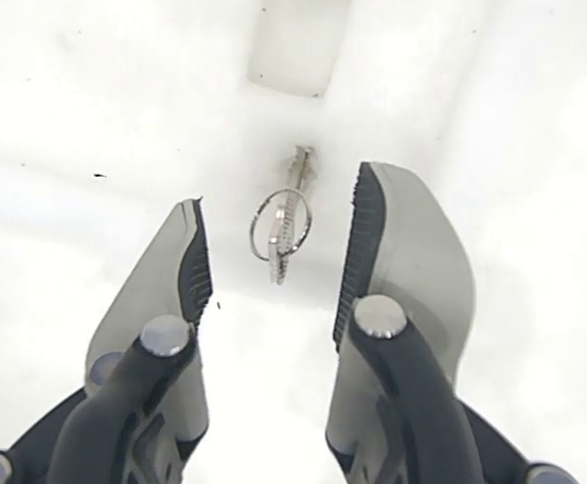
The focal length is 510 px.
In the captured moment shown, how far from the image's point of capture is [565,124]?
0.163 m

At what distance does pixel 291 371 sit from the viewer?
217 mm

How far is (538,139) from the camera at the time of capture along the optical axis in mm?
166

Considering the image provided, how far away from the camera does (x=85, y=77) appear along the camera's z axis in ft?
0.535

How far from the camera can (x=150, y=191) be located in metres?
0.186

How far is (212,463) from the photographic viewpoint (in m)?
0.244

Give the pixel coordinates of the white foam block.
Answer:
[152, 15]

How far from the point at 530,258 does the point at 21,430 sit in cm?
24.4

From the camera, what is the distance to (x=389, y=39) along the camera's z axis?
5.80 inches

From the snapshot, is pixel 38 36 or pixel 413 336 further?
pixel 38 36

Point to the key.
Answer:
[286, 220]

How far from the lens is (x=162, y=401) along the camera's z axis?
7.9 centimetres

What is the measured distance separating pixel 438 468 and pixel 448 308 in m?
0.031

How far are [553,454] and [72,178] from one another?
9.10 inches

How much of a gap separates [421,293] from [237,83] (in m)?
0.097

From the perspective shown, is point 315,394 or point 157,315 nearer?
point 157,315

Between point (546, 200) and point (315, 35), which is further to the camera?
point (546, 200)

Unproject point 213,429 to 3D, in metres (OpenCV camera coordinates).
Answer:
(-0.038, 0.086, 0.235)

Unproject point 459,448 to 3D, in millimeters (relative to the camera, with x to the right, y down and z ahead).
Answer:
(23, 29, 72)
